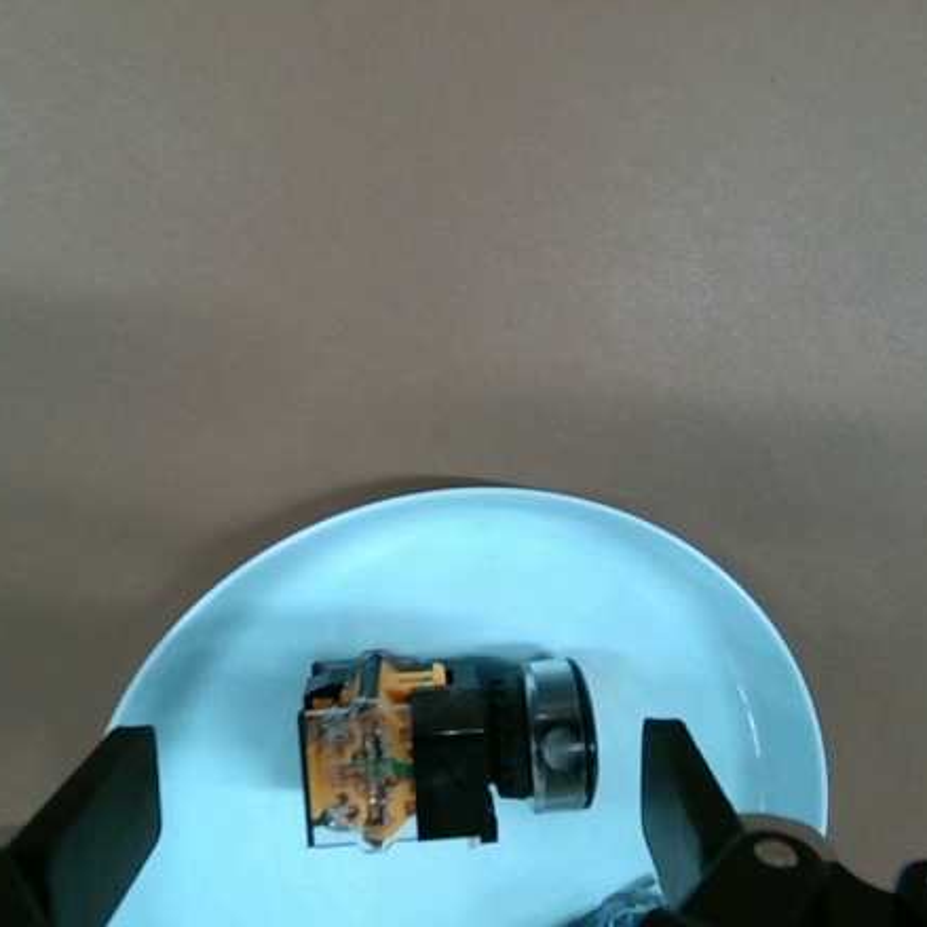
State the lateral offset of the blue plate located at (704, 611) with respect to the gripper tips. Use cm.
7.2 to the right
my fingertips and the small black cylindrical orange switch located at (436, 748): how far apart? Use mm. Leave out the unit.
18
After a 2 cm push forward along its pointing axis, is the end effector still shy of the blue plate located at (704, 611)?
yes
